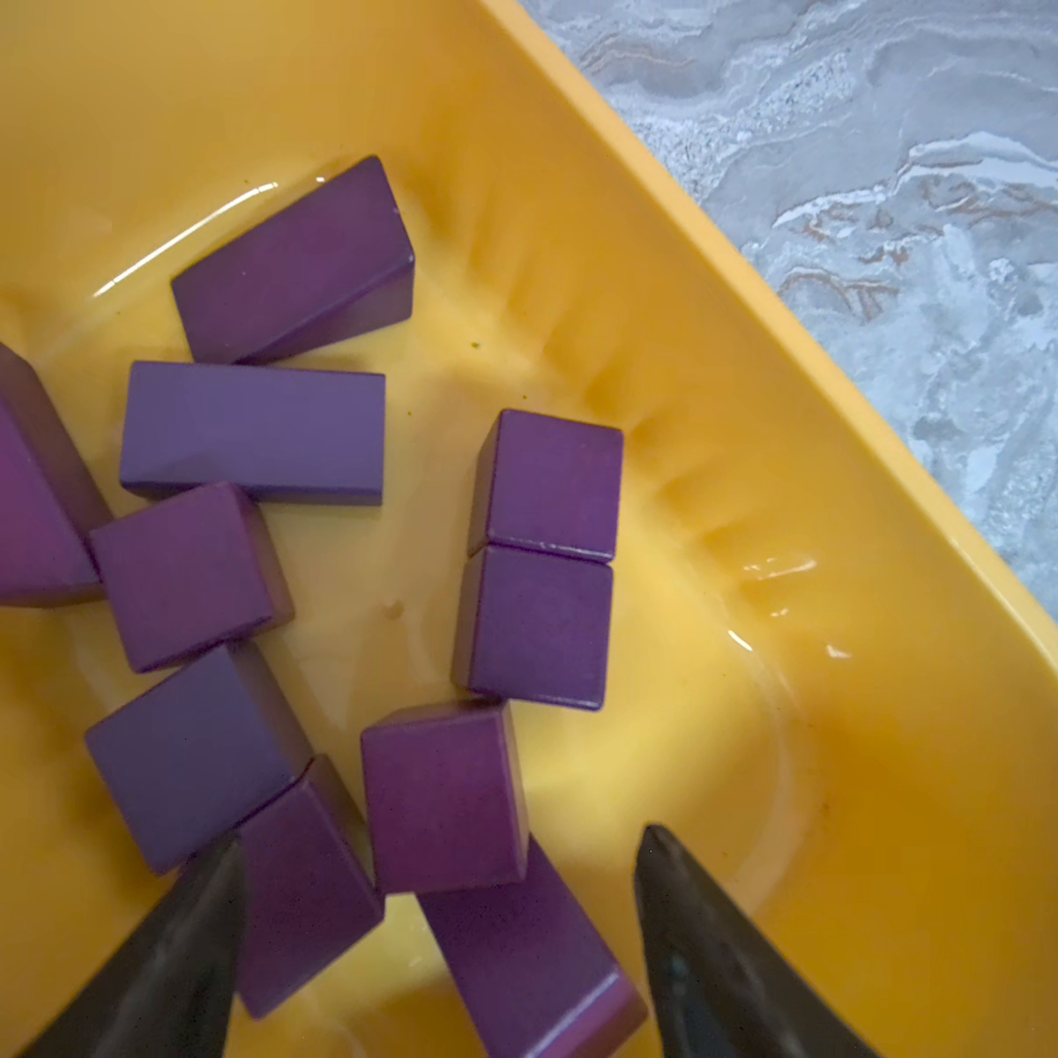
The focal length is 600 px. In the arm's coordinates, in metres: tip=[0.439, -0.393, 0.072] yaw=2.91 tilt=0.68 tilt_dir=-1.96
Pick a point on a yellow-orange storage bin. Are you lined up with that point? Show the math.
Yellow-orange storage bin: at (886, 733)
Where the gripper would land, going straight down: (431, 818)
Error right in the picture ≈ 0.102 m
Error up in the picture ≈ 0.012 m
Picture right, in the arm's axes = (cos(yaw), sin(yaw)) = (cos(2.91), sin(2.91)) = (-0.973, 0.230)
Picture up, in the arm's axes = (-sin(yaw), cos(yaw)) = (-0.230, -0.973)
Move = error right · picture right + error up · picture up = 0.102 · (-0.973, 0.230) + 0.012 · (-0.230, -0.973) = (-0.102, 0.012) m
New position = tip + move = (0.439, -0.393) + (-0.102, 0.012) = (0.337, -0.381) m
Length of the move = √((-0.102)² + 0.012²) = 0.103 m
Lined up (within 0.02 m)? 0.103 ≥ 0.02, so no
